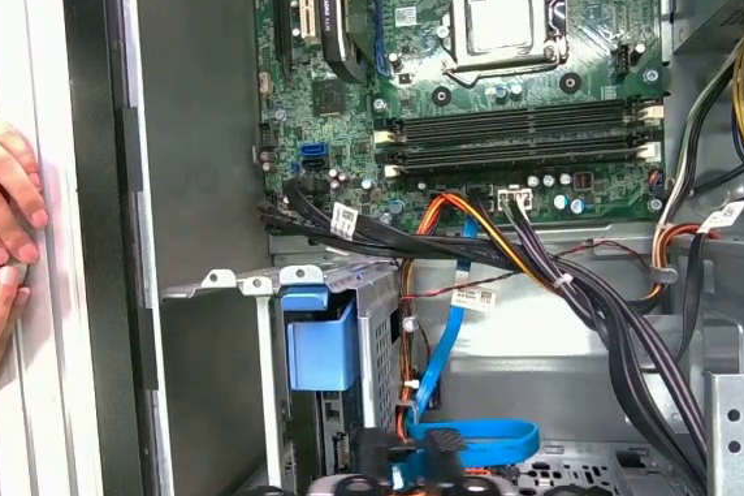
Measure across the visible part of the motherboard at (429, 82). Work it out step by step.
Actual size: about 24.5 cm
Opposite edges: (259, 82), (662, 82)
Size in the image = 662 - 259 = 403 px
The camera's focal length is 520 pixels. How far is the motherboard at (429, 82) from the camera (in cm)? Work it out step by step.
Depth = focal length * actual size / size in the image = 520 * 24.5 / 403 = 31.6 cm
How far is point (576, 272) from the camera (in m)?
0.259
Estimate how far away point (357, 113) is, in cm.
33.0
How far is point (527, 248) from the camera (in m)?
0.262
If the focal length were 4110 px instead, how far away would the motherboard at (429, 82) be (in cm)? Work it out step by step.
Depth = focal length * actual size / size in the image = 4110 * 24.5 / 403 = 249.9 cm
